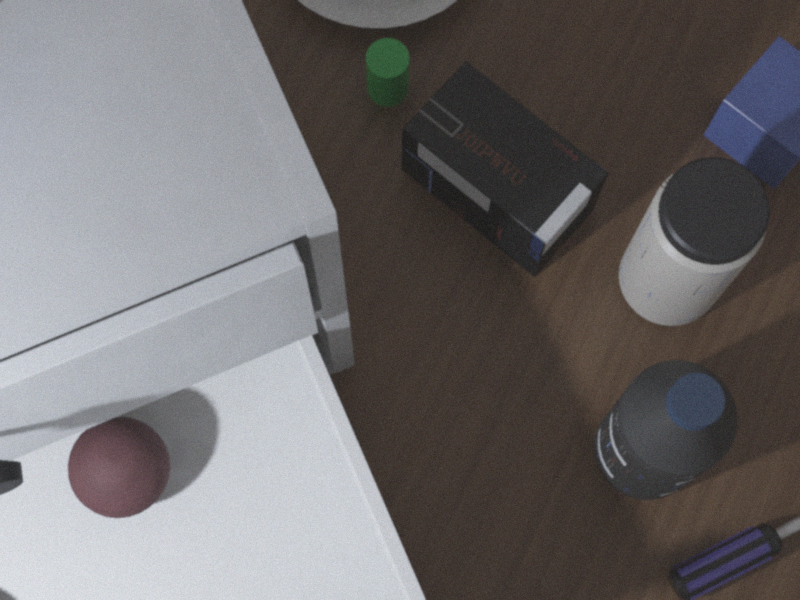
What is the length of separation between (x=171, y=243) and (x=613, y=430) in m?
0.33

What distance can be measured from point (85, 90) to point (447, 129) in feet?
1.01

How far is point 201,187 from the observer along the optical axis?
63.6 cm

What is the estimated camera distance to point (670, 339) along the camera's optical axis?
940 mm

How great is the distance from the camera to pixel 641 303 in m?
0.92

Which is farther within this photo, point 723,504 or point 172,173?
point 723,504

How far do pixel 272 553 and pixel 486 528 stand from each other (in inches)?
5.51

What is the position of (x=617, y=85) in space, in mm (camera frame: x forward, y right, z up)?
(990, 155, 153)

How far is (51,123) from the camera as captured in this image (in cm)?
64.4

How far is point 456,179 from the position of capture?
903 millimetres

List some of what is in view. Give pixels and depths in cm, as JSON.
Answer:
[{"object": "block", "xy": [763, 115], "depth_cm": 91.7}, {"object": "ball", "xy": [119, 467], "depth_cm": 83.5}]

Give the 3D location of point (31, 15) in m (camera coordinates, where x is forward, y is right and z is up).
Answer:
(0.658, -0.175, 0.135)

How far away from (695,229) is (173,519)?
37.5cm

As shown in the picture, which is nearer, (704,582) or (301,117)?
(704,582)

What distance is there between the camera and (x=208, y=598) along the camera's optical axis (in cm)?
87.5

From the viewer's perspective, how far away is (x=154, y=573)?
2.884 ft

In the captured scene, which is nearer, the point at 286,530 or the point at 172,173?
the point at 172,173

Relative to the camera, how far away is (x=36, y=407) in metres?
0.68
